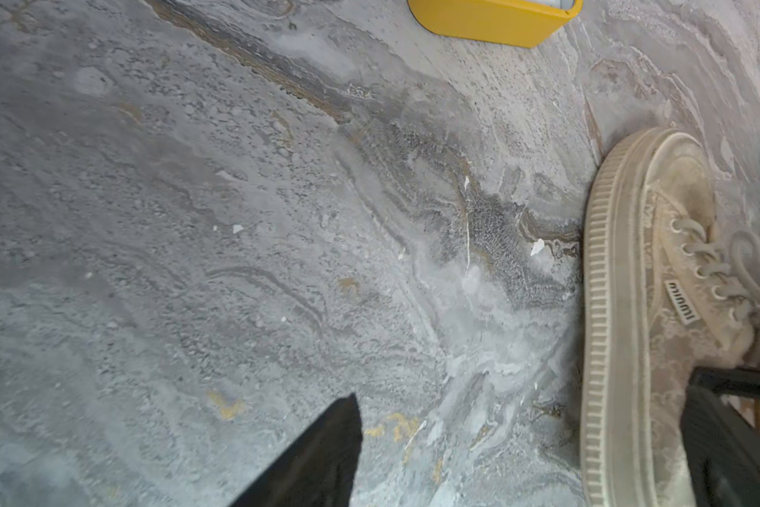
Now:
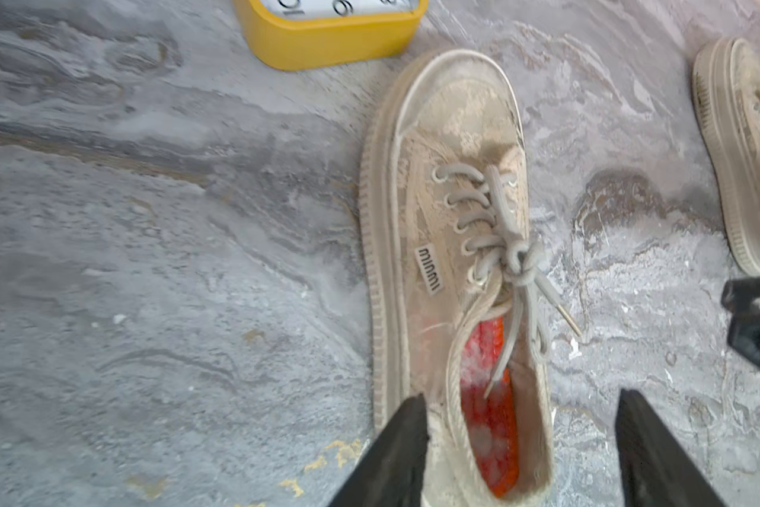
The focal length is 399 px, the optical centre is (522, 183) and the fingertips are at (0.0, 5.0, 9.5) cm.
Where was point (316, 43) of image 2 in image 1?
[474, 14]
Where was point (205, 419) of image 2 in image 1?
[289, 354]
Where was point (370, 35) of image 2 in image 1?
[521, 21]
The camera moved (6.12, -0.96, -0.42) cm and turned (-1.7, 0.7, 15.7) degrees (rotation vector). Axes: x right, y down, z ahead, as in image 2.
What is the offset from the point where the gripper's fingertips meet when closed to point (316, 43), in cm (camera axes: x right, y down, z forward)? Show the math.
Same point in image 1: (474, 14)
Lens distortion: small
Without the rotation = (474, 14) rotated by (1.7, -0.7, -15.7) degrees = (422, 20)
Disparity in x = 422 − 316 = 106 px
Pixels from centre = 422 − 522 = -100 px
Depth = (focal length × move right − pixels from centre × move ahead) ÷ disparity = (399 × 6.12 − (-100) × (-0.42)) ÷ 106 = (2441.88 − 42) ÷ 106 = 2399.88 ÷ 106 = 22.6 cm
Right of the camera ≈ -11.7 cm
Down from the camera ≈ -7.4 cm
From the fingertips = (right, down, depth) − fingertips = (-11.7, -7.4, 22.6) − (0.0, 5.0, 9.5) = (-11.7, -12.4, 13.1) cm
Between the fingers? no
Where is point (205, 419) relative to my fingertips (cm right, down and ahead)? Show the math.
Same point in image 1: (289, 354)
Lens distortion: small
Without the rotation = (289, 354) rotated by (1.7, -0.7, -15.7) degrees = (339, 398)
Disparity in x = 339 − 205 = 134 px
Pixels from centre = 339 − 522 = -183 px
Depth = (focal length × move right − pixels from centre × move ahead) ÷ disparity = (399 × 6.12 − (-183) × (-0.42)) ÷ 134 = (2441.88 − 76.86) ÷ 134 = 2365.02 ÷ 134 = 17.6 cm
Right of the camera ≈ -14.0 cm
Down from the camera ≈ 9.8 cm
From the fingertips = (right, down, depth) − fingertips = (-14.0, 9.8, 17.6) − (0.0, 5.0, 9.5) = (-14.0, 4.8, 8.1) cm
Between the fingers? no
